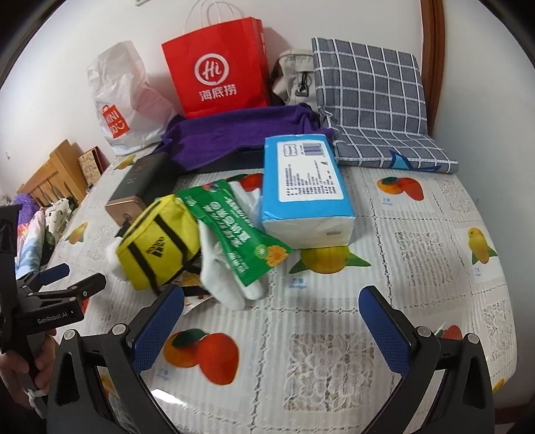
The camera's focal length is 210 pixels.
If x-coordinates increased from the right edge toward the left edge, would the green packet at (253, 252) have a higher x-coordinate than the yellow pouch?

no

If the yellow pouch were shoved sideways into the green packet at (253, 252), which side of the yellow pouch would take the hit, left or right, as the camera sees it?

right

